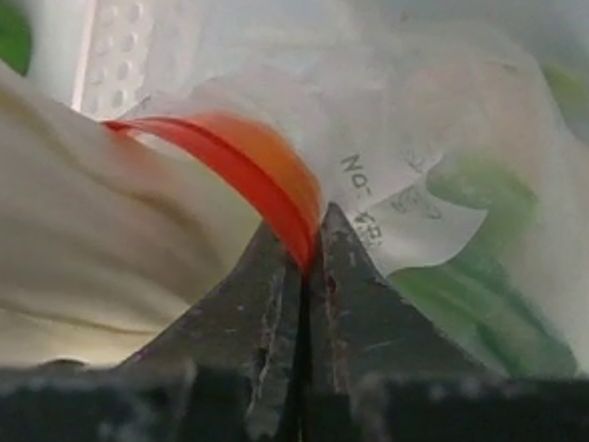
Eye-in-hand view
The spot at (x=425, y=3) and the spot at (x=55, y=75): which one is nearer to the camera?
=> The spot at (x=425, y=3)
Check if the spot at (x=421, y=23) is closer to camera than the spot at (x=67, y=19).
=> Yes
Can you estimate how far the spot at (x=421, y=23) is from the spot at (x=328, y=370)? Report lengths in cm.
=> 30.2 centimeters
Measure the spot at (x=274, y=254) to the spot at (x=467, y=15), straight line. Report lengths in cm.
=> 25.9 centimeters
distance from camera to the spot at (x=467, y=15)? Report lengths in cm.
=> 34.9 centimeters
